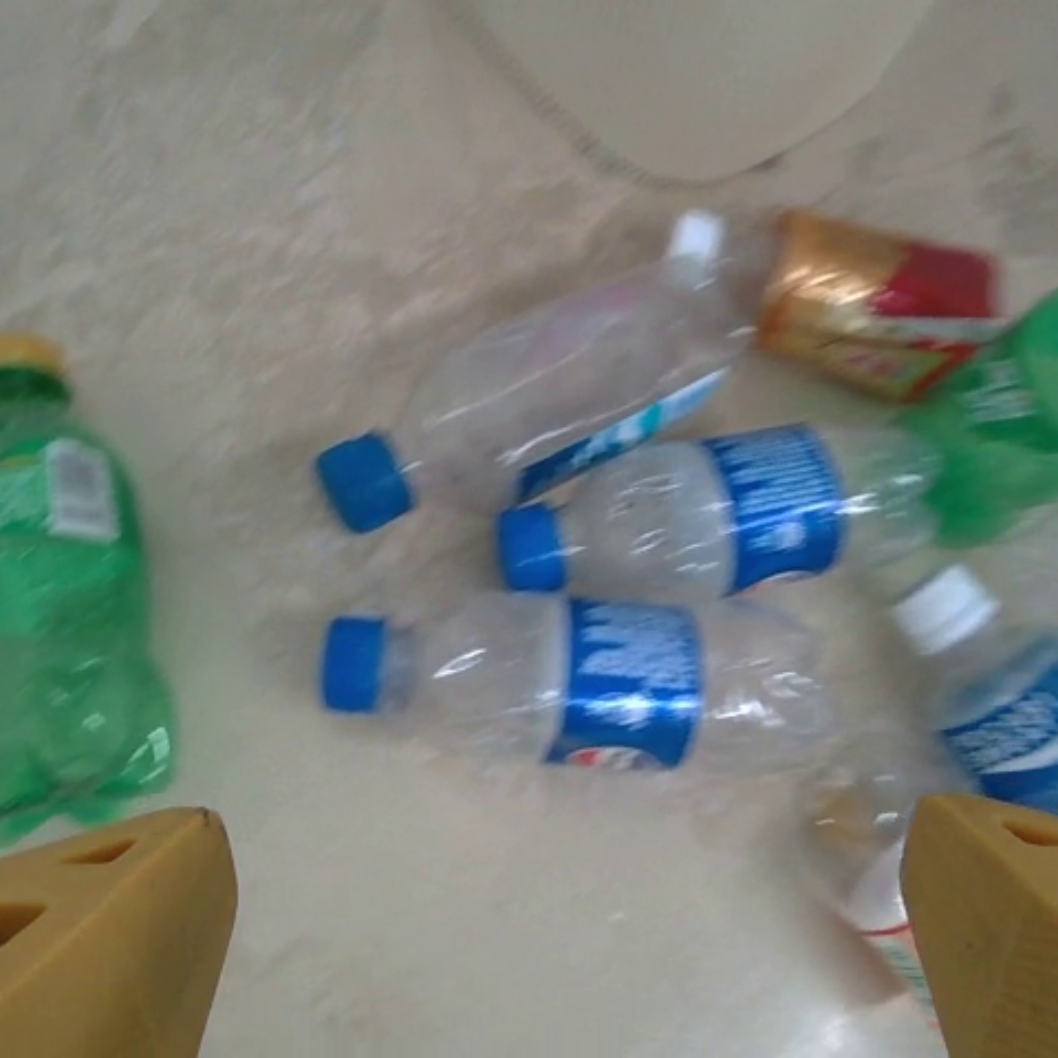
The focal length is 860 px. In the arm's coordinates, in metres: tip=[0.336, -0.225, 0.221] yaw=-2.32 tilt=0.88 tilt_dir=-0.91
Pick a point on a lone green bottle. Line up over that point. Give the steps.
Lone green bottle: pixel (34, 618)
Going straight down, the gripper lands at: (435, 873)
Error right in the picture ≈ -0.114 m
Error up in the picture ≈ 0.059 m
Picture right, in the arm's axes = (cos(yaw), sin(yaw)) = (cos(-2.32), sin(-2.32)) = (-0.681, -0.732)
Picture up, in the arm's axes = (-sin(yaw), cos(yaw)) = (0.732, -0.681)
Move = error right · picture right + error up · picture up = -0.114 · (-0.681, -0.732) + 0.059 · (0.732, -0.681) = (0.121, 0.043) m
Target = tip + move = (0.336, -0.225) + (0.121, 0.043) = (0.457, -0.182) m
Length of the move = √(0.121² + 0.043²) = 0.128 m
Lined up before moving (within 0.02 m)? 0.128 ≥ 0.02, so no
